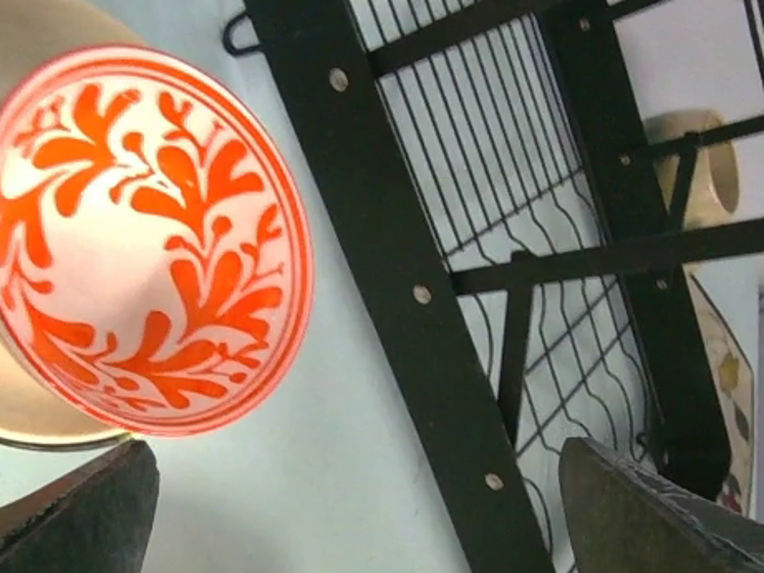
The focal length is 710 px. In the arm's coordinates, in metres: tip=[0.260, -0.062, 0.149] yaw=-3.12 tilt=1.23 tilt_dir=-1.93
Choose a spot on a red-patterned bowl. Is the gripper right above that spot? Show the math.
Red-patterned bowl: at (143, 247)
Going straight down, the gripper lands at: (57, 469)
Gap right in the picture: about 0.015 m
Gap up in the picture: about 0.079 m
Picture right, in the arm's axes = (cos(yaw), sin(yaw)) = (cos(-3.12), sin(-3.12)) = (-1.000, -0.022)
Picture up, in the arm's axes = (-sin(yaw), cos(yaw)) = (0.022, -1.000)
Move = gap right * picture right + gap up * picture up = 0.015 * (-1.000, -0.022) + 0.079 * (0.022, -1.000) = (-0.013, -0.079) m
Goal = tip + move = (0.260, -0.062) + (-0.013, -0.079) = (0.247, -0.141) m
Length of the move = sqrt((-0.013)^2 + (-0.079)^2) = 0.080 m
Lined up (within 0.02 m)? 0.080 >= 0.02, so no
